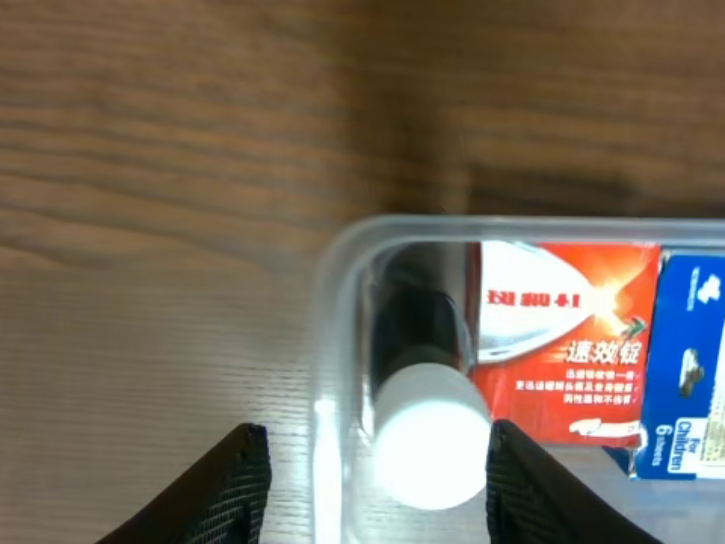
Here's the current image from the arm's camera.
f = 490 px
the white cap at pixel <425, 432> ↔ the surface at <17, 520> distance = 24.1 cm
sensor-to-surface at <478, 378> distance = 18.9 cm
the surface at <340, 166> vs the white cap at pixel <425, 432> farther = the surface at <340, 166>
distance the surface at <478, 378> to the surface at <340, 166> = 10.4 cm
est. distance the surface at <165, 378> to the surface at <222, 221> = 8.0 cm
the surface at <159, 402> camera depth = 23.1 cm
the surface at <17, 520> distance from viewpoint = 24.3 cm
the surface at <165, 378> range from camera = 22.9 cm
